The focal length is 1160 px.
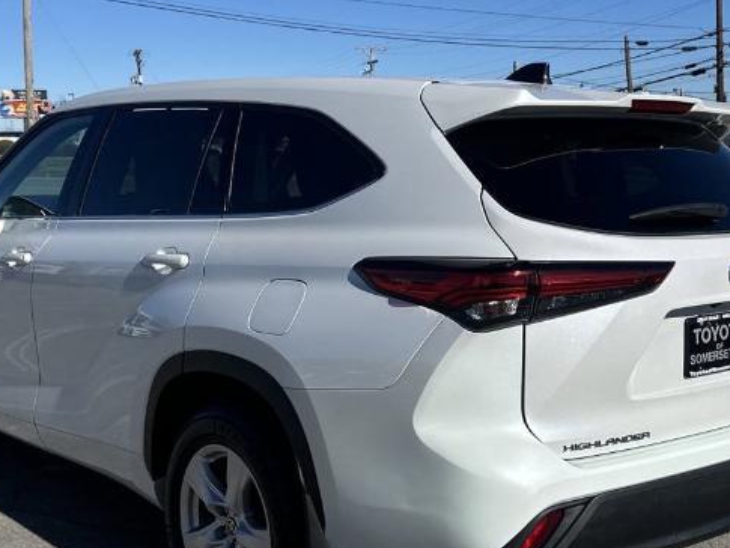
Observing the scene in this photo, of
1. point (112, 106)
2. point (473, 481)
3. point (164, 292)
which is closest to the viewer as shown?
point (473, 481)

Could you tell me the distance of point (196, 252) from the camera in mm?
3752

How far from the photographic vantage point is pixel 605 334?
3.05 meters

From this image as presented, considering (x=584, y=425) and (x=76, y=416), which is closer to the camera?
(x=584, y=425)

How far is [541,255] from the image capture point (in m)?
2.98

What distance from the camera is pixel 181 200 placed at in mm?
3998

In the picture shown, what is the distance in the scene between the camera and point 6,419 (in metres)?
4.93

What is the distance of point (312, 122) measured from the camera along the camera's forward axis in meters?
3.61

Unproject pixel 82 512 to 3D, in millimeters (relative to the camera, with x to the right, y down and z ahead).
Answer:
(-1228, 1038, 5029)

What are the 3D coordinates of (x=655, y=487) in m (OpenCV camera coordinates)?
(0.80, 0.59, 3.13)

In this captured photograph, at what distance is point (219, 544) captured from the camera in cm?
364

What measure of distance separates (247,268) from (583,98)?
111cm

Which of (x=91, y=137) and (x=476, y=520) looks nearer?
(x=476, y=520)

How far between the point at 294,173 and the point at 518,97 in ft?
2.46

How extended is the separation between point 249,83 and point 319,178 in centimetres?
64

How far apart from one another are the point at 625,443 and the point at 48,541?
2.58 m

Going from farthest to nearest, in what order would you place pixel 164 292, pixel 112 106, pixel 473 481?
pixel 112 106 > pixel 164 292 > pixel 473 481

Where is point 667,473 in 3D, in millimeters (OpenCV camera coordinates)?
(841, 554, 3157)

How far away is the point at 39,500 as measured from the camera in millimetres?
5196

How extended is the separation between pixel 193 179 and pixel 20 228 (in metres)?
1.17

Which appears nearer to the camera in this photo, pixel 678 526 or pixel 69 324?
pixel 678 526

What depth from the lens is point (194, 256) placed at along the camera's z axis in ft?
12.3

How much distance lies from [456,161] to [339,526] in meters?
1.05
